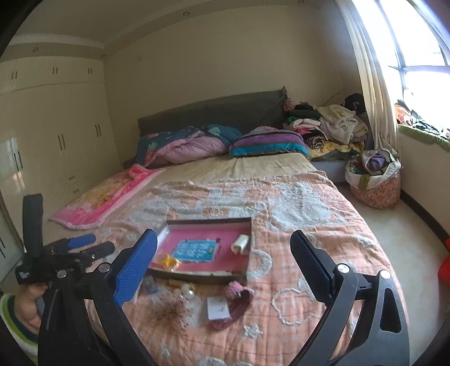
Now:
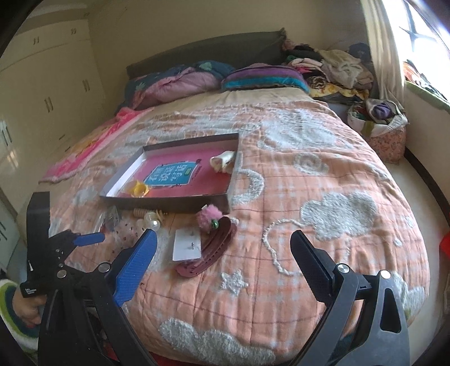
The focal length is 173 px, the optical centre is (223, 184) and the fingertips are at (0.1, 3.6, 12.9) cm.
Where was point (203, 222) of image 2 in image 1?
[230, 294]
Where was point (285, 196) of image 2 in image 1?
[287, 272]
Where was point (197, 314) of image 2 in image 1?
[227, 353]
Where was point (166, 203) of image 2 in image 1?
[197, 278]
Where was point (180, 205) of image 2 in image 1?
[209, 279]
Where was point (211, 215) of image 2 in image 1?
[236, 289]
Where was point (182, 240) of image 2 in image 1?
[214, 305]
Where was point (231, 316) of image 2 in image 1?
[252, 352]
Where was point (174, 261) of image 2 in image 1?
[209, 320]
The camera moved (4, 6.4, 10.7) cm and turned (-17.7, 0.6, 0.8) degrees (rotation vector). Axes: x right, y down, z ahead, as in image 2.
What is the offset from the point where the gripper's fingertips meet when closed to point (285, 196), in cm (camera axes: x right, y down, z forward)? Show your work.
Match in image 1: (287, 272)
Lens distortion: too large to triangulate
Depth ≈ 27.4 cm
Right of the camera ≈ 10.2 cm
Down from the camera ≈ 2.0 cm
From the fingertips = (right, down, depth) − fingertips = (10.2, 2.0, 27.4) − (0.1, 3.6, 12.9) = (10.1, -1.6, 14.5) cm
Between the fingers? no
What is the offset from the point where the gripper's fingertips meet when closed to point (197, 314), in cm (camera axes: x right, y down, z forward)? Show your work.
Match in image 1: (227, 353)
Lens distortion: too large to triangulate
Depth ≈ 16.5 cm
Right of the camera ≈ -3.2 cm
Down from the camera ≈ 15.9 cm
From the fingertips = (right, down, depth) − fingertips = (-3.2, 15.9, 16.5) − (0.1, 3.6, 12.9) = (-3.3, 12.3, 3.6) cm
Between the fingers? no
